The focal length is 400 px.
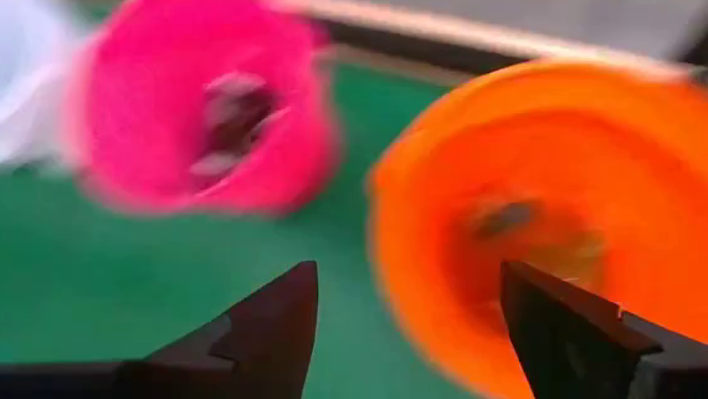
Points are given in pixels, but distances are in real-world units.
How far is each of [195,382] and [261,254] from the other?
11.28 inches

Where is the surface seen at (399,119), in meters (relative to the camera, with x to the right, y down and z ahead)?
(0.036, -0.063, 0.321)

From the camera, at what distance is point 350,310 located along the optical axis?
11.68 inches

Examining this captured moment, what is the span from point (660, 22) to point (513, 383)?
309mm

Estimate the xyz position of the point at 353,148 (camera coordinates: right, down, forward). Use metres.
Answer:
(0.000, -0.041, 0.326)

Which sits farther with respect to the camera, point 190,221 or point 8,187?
point 8,187

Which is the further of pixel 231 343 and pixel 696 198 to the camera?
pixel 696 198

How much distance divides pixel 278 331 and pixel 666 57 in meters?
0.358

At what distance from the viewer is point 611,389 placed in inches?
2.42

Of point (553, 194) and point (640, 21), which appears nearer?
point (553, 194)

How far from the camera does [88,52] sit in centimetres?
26.0

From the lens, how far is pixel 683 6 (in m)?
0.302

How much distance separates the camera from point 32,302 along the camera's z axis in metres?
0.380

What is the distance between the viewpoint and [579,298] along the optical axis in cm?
7.9

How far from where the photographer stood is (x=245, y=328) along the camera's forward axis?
69 mm

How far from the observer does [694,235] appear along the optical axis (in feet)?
0.573

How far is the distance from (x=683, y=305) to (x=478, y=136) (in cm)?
12.2

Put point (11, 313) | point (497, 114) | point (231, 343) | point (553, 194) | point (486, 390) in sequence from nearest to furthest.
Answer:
point (231, 343) → point (486, 390) → point (497, 114) → point (553, 194) → point (11, 313)

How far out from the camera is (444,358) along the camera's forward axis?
17.3cm

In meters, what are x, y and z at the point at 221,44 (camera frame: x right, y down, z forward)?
(-0.093, -0.109, 0.292)

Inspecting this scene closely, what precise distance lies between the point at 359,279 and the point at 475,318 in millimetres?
113

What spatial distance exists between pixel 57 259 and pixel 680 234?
473mm

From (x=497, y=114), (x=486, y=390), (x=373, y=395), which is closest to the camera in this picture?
(x=486, y=390)
